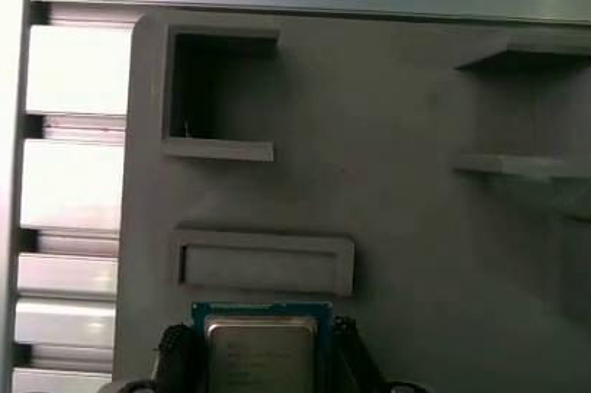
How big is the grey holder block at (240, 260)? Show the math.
Actual size ~ 5.6 cm
Endpoints: (172, 257), (353, 267)
Size in pixels = sqrt((353 - 172)**2 + (267 - 257)**2) = 181 px
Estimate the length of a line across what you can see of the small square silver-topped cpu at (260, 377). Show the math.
Actual size ~ 2.7 cm
Endpoints: (208, 377), (314, 377)
Size in pixels = 314 - 208 = 106 px
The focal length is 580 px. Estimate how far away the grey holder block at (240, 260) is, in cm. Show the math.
Depth = focal length * actual size / size in pixels = 580 * 5.6 / 181 = 17.9 cm
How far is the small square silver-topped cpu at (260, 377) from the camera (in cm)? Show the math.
Depth = focal length * actual size / size in pixels = 580 * 2.7 / 106 = 14.8 cm
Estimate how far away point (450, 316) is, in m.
0.187
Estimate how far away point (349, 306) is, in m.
0.187
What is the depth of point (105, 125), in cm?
20.1
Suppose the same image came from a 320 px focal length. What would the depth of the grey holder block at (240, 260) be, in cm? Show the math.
Depth = focal length * actual size / size in pixels = 320 * 5.6 / 181 = 9.9 cm
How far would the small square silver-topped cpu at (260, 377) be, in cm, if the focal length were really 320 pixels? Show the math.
Depth = focal length * actual size / size in pixels = 320 * 2.7 / 106 = 8.2 cm
